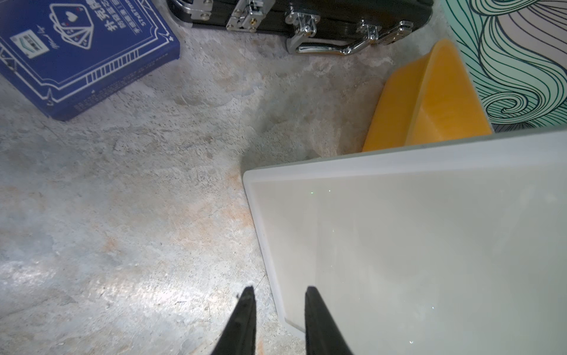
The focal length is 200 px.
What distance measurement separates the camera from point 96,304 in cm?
14.1

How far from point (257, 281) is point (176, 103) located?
173mm

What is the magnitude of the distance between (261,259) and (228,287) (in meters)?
0.039

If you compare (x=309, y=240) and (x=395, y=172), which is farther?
(x=309, y=240)

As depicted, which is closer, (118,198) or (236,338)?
(236,338)

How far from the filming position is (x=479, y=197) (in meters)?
0.083

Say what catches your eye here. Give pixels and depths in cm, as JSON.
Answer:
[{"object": "holder", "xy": [430, 245], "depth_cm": 10.2}, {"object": "blue card box", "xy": [77, 52], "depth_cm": 11.7}]

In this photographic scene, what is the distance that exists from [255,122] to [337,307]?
16.6 centimetres

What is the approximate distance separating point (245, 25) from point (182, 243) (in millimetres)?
176

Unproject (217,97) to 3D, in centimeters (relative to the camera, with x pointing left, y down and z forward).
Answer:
(5.6, -7.0, 17.7)

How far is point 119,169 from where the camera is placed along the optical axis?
0.145 m

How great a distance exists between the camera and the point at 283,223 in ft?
0.548

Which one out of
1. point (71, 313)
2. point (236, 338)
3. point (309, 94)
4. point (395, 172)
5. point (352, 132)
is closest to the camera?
point (236, 338)

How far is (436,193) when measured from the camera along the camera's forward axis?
0.303 ft

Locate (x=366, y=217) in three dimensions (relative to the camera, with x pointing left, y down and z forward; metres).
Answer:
(-0.052, 0.021, 0.119)

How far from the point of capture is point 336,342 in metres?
0.064

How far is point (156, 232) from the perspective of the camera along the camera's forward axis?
0.158 m

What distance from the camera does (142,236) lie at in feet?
0.503
